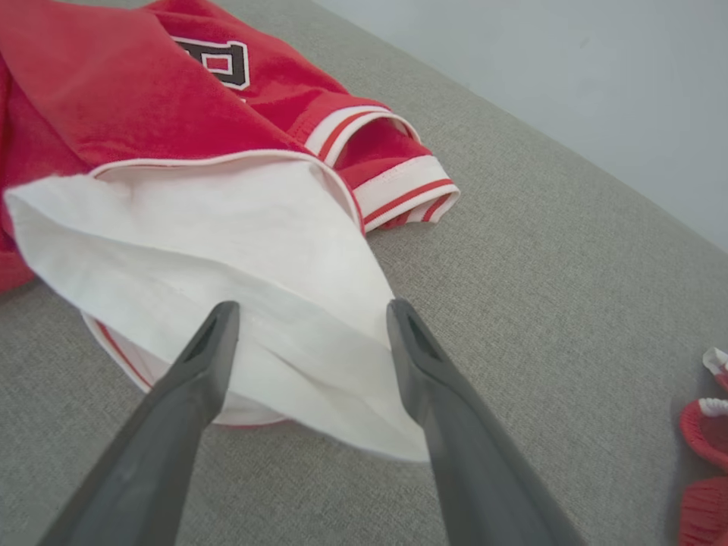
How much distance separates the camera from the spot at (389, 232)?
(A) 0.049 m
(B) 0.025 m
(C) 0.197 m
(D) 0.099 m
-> C
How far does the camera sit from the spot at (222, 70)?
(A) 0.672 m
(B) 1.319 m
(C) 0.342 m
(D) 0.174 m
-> D
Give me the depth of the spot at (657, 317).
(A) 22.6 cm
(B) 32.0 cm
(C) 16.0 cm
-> A
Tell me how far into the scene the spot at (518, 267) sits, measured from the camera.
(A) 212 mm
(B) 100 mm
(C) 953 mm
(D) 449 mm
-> A
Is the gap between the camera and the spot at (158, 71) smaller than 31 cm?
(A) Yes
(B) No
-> A
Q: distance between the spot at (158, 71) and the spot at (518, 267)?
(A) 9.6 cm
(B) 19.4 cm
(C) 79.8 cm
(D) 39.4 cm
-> B
